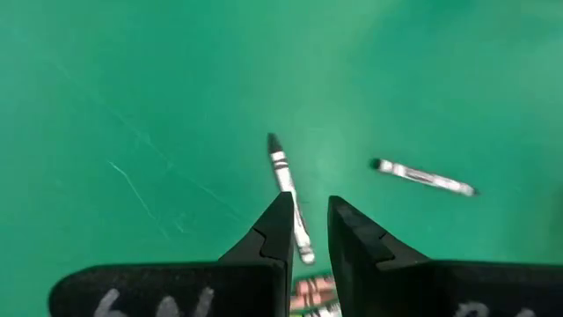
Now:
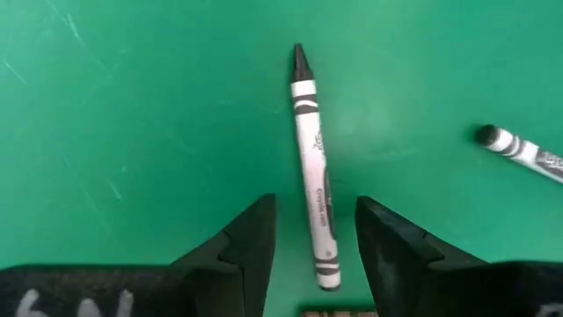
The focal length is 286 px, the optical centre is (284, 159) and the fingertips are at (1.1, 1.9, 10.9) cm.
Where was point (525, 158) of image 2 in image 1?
[400, 173]
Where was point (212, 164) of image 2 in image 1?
[232, 202]
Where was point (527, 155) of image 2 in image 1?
[400, 171]
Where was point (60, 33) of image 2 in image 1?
[142, 146]
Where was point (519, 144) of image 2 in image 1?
[394, 166]
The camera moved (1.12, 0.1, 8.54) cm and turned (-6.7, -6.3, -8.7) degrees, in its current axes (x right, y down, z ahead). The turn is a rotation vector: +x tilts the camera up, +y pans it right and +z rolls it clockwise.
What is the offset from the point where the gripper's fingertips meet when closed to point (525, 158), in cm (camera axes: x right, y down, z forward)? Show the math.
Match in image 1: (400, 173)
Lens distortion: small
With the camera's turn undone = (400, 173) rotated by (6.7, 6.3, 8.7) degrees = (437, 160)
Parallax in x = 437 - 525 = -88 px
Pixels from centre = 437 - 284 = 153 px
Depth = (focal length * move right - pixels from centre * move ahead) / parallax = (286 * 1.12 - 153 * 8.54) / (-88) = (320.32 - 1306.62) / (-88) = -986.3 / (-88) = 11.2 cm
Right of the camera: about 9.6 cm
Down from the camera: about -0.1 cm
Offset = (right, down, depth) - fingertips = (9.6, -0.1, 11.2) - (1.1, 1.9, 10.9) = (8.5, -2.0, 0.3) cm
Would the fingertips close on that exact spot? no
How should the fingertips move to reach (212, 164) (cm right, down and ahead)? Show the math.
Match in image 1: (232, 202)
Lens distortion: small
With the camera's turn undone = (232, 202) rotated by (6.7, 6.3, 8.7) degrees = (261, 162)
Parallax in x = 261 - 212 = 49 px
Pixels from centre = 261 - 284 = -23 px
Depth = (focal length * move right - pixels from centre * move ahead) / parallax = (286 * 1.12 - (-23) * 8.54) / 49 = (320.32 - (-196.42)) / 49 = 516.74 / 49 = 10.5 cm
Right of the camera = (x - centre x) * depth / focal length = (212 - 284) * 10.5 / 286 = -2.6 cm
Down from the camera = (y - centre y) * depth / focal length = (164 - 159) * 10.5 / 286 = 0.2 cm
Offset = (right, down, depth) - fingertips = (-2.6, 0.2, 10.5) - (1.1, 1.9, 10.9) = (-3.7, -1.7, -0.4) cm
Would the fingertips close on that exact spot? maybe
